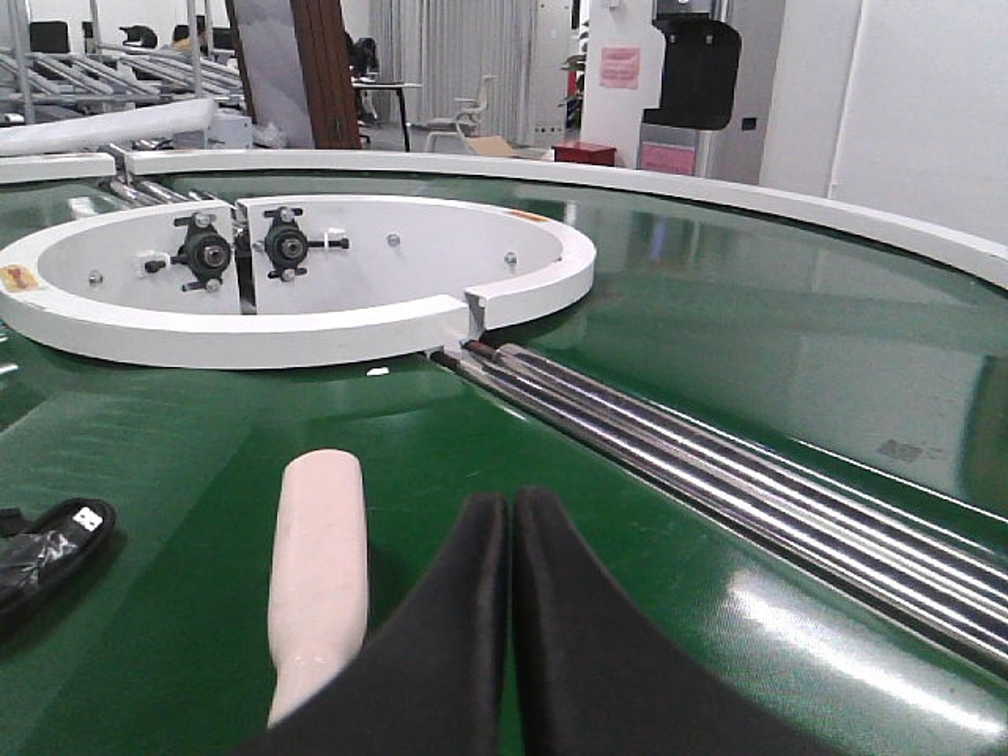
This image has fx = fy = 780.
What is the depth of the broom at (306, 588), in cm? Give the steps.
Real span ≈ 3.9 cm
Edge pixels: (270, 588), (369, 588)
Span in the image = 369 - 270 = 99 px
Distance = focal length * real span / span in the image = 780 * 3.9 / 99 = 30.7 cm
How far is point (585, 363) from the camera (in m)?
0.692
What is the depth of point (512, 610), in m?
0.110
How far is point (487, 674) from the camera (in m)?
0.072
